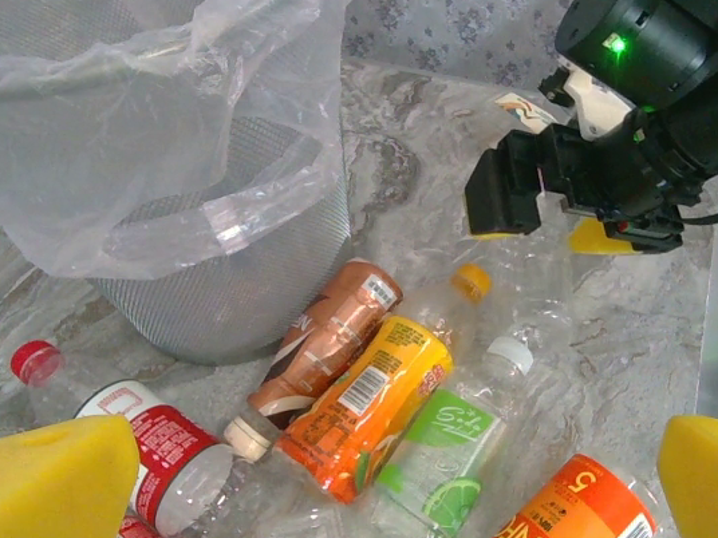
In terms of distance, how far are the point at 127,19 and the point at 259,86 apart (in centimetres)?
24.8

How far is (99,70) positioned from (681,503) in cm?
22.4

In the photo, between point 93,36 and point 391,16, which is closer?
point 93,36

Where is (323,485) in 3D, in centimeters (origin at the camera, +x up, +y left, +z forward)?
(-13.2, 2.1, 32.7)

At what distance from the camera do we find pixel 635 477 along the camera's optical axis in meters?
0.35

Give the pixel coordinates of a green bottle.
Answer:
[442,462]

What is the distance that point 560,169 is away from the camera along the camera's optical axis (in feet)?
1.03

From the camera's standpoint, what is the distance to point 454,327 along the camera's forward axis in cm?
41.2

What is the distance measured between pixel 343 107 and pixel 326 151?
14.29 inches

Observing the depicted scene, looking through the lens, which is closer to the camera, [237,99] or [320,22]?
[237,99]

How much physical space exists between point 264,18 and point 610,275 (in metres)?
0.36

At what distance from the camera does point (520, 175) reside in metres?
0.32

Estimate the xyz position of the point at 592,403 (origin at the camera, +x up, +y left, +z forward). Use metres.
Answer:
(-0.100, -0.174, 0.384)

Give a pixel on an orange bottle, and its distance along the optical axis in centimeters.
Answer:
(362, 400), 34.5 centimeters

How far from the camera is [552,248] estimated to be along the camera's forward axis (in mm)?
475

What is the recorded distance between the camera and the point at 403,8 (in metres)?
0.70

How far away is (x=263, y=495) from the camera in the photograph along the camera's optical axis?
0.37m

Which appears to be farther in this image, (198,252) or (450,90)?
(450,90)

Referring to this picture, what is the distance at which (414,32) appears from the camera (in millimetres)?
718
